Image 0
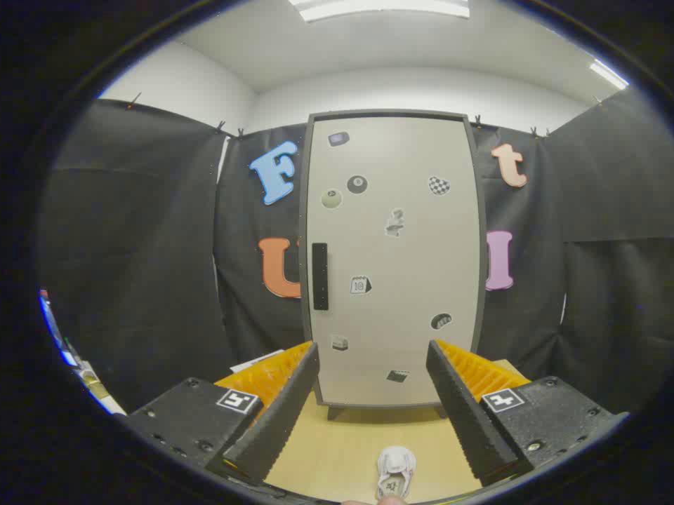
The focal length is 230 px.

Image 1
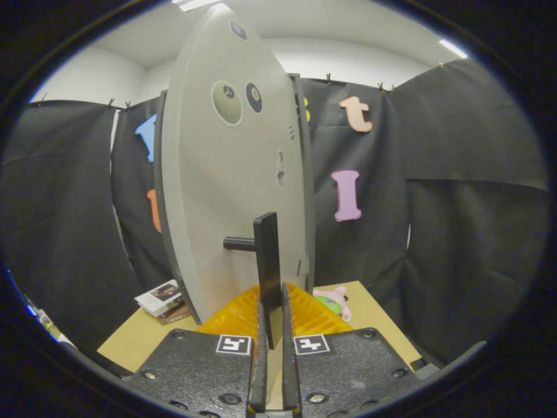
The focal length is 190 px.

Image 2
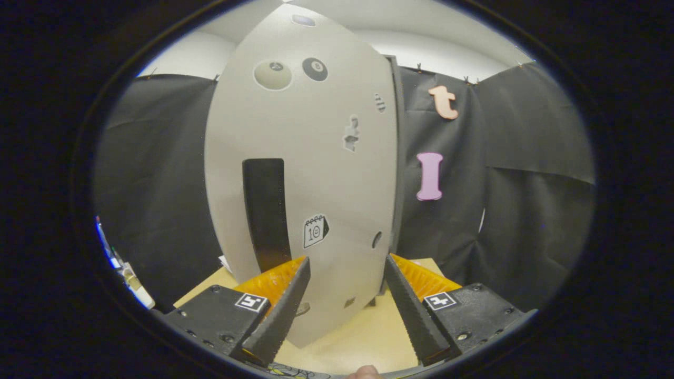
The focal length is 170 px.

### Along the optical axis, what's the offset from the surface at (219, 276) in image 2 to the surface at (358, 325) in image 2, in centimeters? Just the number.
-18.7

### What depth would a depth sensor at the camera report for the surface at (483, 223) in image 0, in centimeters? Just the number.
39.2

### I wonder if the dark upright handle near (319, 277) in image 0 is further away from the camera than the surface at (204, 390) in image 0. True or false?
True

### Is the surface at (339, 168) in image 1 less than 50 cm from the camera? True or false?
False

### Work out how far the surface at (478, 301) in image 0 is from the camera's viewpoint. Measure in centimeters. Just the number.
39.7

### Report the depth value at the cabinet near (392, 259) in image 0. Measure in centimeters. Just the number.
43.2

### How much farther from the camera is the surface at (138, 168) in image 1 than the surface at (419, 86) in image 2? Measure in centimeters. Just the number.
10.5

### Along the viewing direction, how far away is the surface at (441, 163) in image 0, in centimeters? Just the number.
40.7

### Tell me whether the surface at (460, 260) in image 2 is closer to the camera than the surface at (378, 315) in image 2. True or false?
False

